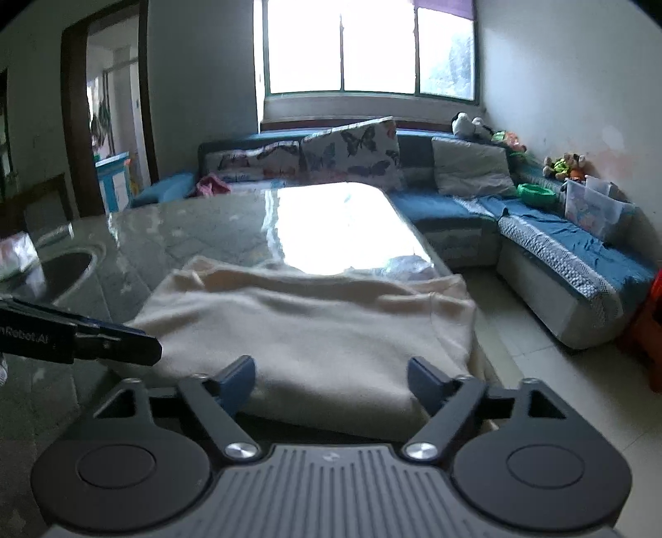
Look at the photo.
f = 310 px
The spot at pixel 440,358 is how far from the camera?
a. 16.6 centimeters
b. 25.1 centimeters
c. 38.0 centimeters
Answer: a
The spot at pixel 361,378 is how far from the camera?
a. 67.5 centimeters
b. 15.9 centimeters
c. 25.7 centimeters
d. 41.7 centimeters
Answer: b
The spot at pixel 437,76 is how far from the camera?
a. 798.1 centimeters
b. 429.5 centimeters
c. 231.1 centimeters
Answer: c
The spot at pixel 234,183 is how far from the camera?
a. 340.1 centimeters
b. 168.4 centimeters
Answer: b
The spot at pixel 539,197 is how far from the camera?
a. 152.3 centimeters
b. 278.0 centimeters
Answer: a
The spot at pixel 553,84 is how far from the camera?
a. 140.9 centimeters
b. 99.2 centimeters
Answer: a
